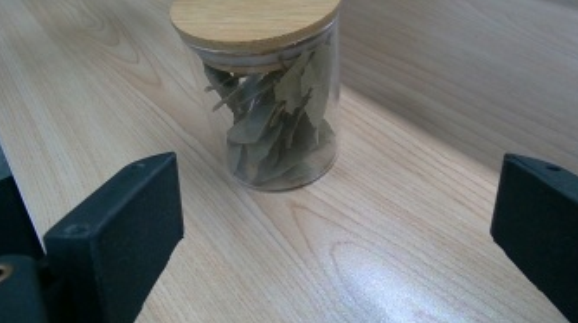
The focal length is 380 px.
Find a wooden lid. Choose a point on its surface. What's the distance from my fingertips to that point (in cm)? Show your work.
Where the fingertips would meet: pixel (333, 171), depth ≈ 11.2 cm
Wooden lid: pixel (256, 7), depth ≈ 14.0 cm
Forward = object depth − fingertip depth = 14.0 − 11.2 = 2.8 cm
Right of the fingertips ≈ -2.6 cm
Down from the fingertips ≈ -5.9 cm
Straight-line distance = √(forward² + right² + down²) = √(2.8² + (-2.6)² + (-5.9)²) = 7.0 cm
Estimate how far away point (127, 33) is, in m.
0.316
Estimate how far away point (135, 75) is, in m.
0.270
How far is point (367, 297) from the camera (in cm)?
14.6
